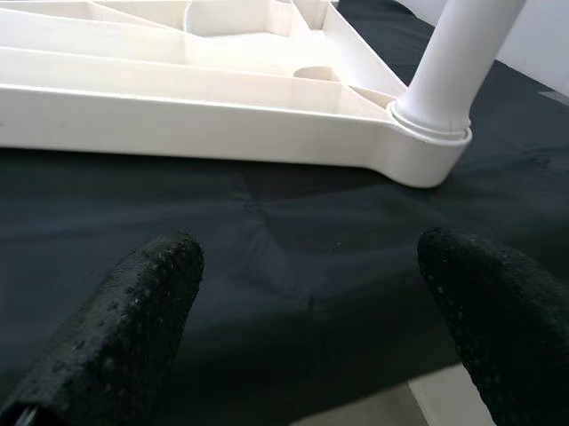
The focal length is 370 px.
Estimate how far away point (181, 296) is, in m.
0.086
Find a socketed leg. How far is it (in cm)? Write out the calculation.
Position in the image: (453, 62)
Edges: (427, 46), (487, 73)
Span in the image = √((487 − 427)² + (73 − 46)²) = 66 px
Real span ≈ 3.9 cm
Distance from the camera = focal length × real span / span in the image = 370 × 3.9 / 66 = 21.9 cm
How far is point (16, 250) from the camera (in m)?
0.167
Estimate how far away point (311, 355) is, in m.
0.182
